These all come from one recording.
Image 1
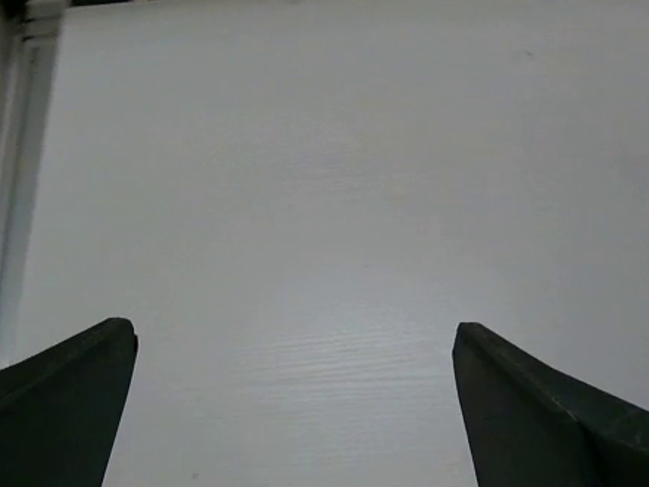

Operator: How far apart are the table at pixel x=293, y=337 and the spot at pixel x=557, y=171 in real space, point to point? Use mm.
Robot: 293mm
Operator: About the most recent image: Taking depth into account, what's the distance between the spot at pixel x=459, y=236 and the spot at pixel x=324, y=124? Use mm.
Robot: 174mm
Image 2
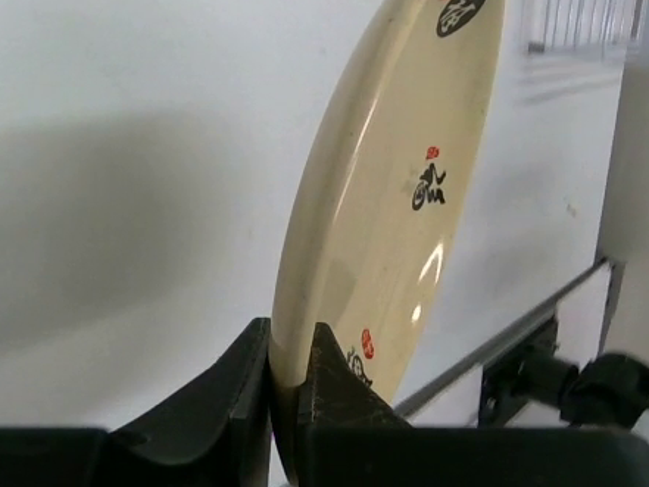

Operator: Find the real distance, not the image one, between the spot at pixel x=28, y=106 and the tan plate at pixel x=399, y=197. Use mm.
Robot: 164mm
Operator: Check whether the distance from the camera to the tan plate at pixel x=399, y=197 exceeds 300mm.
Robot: no
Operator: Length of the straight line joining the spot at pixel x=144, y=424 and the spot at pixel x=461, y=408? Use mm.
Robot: 579mm
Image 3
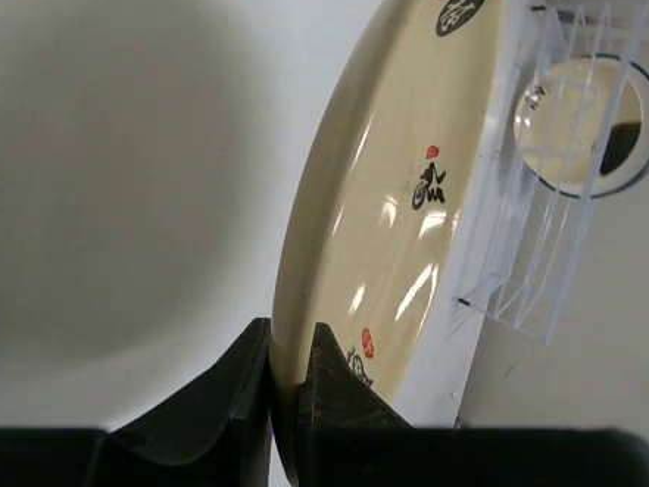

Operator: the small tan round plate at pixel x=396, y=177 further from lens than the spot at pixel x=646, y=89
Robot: no
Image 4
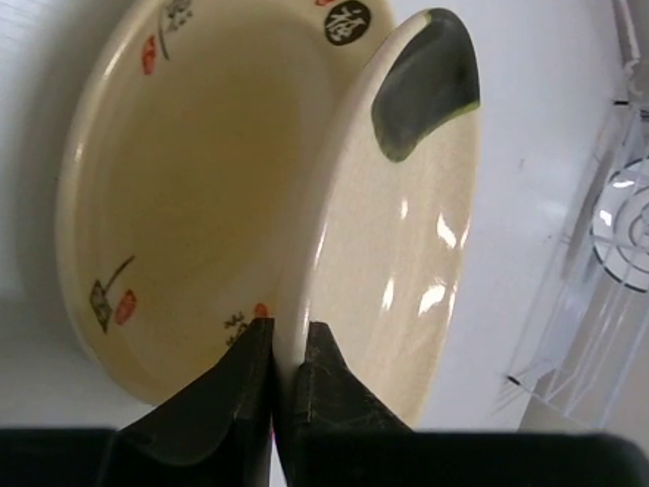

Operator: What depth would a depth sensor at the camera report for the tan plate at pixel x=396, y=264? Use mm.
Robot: 218mm
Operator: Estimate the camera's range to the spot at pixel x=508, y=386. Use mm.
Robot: 758mm
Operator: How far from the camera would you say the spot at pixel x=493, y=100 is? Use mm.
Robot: 362mm
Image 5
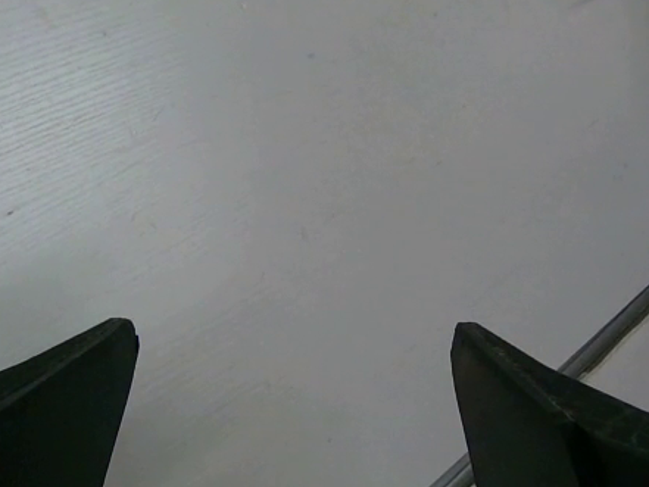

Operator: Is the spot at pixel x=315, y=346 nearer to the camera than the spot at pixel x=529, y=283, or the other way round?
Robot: the spot at pixel x=315, y=346
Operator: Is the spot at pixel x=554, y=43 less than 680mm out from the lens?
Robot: yes
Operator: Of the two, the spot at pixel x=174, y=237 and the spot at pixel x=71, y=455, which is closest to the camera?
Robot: the spot at pixel x=71, y=455
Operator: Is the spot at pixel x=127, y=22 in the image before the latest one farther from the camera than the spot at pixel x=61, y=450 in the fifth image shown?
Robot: yes
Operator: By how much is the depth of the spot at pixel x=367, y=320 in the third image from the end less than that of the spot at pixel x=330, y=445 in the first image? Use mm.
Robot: 235mm
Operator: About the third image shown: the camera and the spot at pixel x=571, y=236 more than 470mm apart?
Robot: yes
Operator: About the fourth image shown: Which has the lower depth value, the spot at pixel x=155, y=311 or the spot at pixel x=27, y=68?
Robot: the spot at pixel x=27, y=68
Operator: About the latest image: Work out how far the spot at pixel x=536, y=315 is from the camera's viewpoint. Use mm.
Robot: 465mm
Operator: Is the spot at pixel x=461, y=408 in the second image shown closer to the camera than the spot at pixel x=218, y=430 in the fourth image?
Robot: no
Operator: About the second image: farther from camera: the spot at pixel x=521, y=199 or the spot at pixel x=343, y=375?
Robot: the spot at pixel x=521, y=199
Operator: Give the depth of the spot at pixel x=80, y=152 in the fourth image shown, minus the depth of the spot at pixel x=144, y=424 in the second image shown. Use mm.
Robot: 49mm
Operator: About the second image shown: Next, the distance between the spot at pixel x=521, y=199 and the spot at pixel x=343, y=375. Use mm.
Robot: 564mm
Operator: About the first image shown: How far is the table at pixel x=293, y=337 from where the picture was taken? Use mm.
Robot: 471mm
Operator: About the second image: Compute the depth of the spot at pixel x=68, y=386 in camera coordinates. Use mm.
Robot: 280mm
